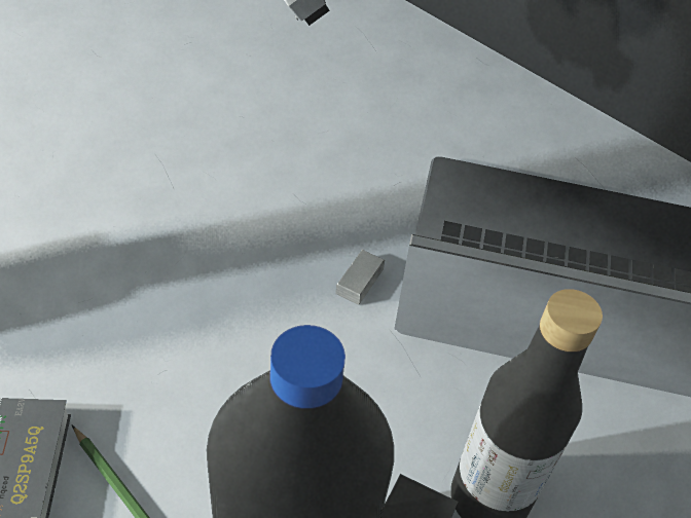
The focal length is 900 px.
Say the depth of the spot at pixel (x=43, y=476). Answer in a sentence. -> The camera sees the spot at pixel (x=43, y=476) at a depth of 62.7 centimetres.
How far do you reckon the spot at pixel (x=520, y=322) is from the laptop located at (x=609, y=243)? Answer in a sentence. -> A string stretched from the spot at pixel (x=520, y=322) to the laptop located at (x=609, y=243) would measure 20.6 centimetres.
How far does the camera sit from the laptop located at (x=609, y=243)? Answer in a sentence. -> The image puts the laptop located at (x=609, y=243) at a depth of 81.8 centimetres.
